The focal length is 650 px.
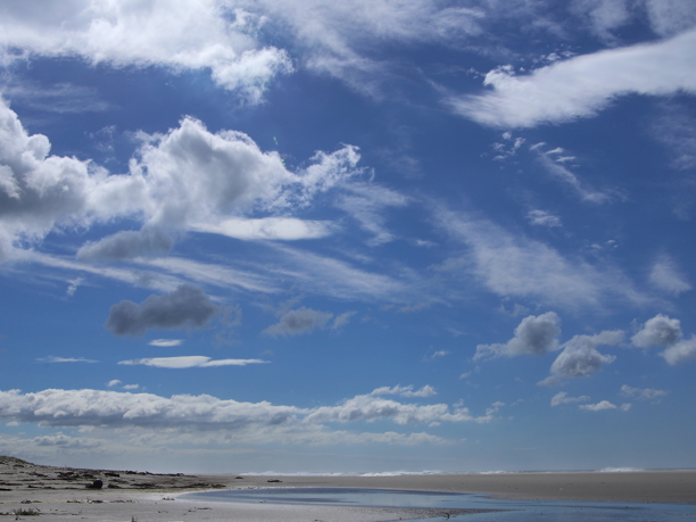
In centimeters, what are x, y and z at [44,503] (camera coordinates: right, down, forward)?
(-1750, 1401, 3690)

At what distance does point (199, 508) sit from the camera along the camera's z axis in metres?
38.4

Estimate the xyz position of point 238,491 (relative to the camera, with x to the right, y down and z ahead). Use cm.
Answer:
(-1097, 2303, 6425)

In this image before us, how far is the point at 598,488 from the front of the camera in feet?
204

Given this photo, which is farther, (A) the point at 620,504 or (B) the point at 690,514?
(A) the point at 620,504

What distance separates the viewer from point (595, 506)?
135 ft

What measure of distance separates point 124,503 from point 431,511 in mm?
18916

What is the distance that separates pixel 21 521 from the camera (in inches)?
1081

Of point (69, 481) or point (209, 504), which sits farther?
point (69, 481)

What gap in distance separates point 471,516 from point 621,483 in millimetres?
43415

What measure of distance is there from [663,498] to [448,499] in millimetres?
15371

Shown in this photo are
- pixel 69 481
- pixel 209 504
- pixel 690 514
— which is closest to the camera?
pixel 690 514

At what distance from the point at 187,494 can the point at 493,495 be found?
2644 centimetres

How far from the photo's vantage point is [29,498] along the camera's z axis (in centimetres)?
3964

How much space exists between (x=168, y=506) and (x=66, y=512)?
7754mm

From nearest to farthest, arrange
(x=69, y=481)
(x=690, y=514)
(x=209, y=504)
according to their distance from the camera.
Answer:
(x=690, y=514) < (x=209, y=504) < (x=69, y=481)

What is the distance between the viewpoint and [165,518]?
31823mm

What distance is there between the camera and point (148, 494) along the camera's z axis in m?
52.0

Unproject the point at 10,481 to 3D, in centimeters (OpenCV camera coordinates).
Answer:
(-3002, 1969, 5680)

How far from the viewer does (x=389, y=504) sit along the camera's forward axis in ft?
153

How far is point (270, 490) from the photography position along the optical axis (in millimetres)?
68839

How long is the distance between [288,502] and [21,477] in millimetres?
33543
